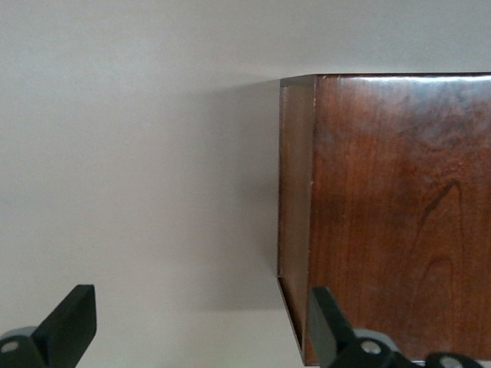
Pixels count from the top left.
* **forward end effector travel left to the box at (400, 220):** 0.24 m.
* **gripper lateral delta to the box at (400, 220):** 0.21 m to the right.
